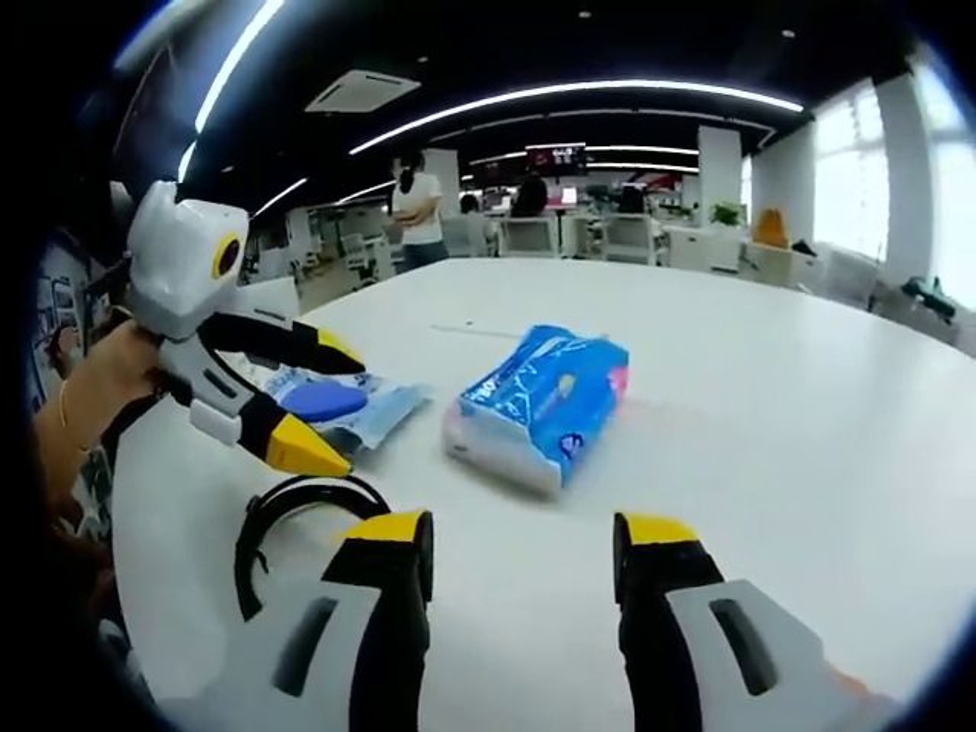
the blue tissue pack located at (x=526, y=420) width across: 84 mm
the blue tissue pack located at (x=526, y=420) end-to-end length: 118 mm
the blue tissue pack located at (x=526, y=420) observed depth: 181 mm
